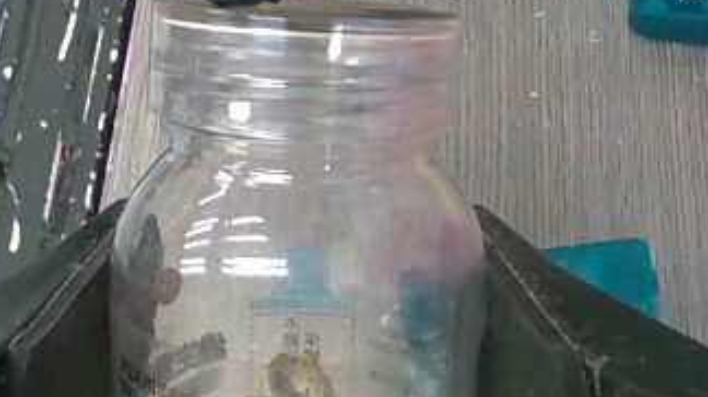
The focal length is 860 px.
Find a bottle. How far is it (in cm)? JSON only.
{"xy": [296, 282], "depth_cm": 9.5}
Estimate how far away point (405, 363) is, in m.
0.10
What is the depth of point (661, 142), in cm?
31.7
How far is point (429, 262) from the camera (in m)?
0.10
